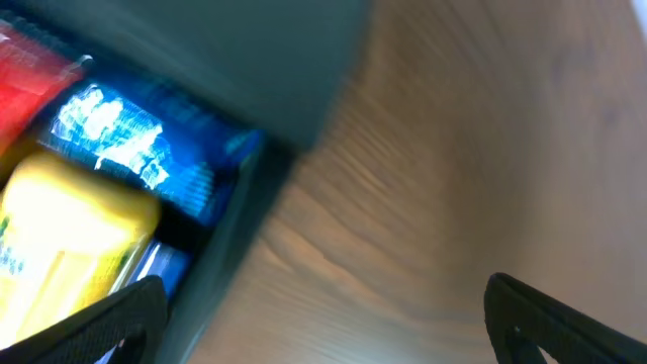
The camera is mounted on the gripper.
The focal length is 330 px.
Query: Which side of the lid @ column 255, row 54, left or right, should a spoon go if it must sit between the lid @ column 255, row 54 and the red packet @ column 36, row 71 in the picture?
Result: Left
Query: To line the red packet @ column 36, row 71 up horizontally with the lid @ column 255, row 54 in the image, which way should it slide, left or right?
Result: Right
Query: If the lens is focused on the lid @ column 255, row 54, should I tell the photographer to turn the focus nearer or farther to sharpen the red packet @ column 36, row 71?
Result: Nearer
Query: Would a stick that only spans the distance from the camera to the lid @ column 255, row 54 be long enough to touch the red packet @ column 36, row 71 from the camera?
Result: Yes
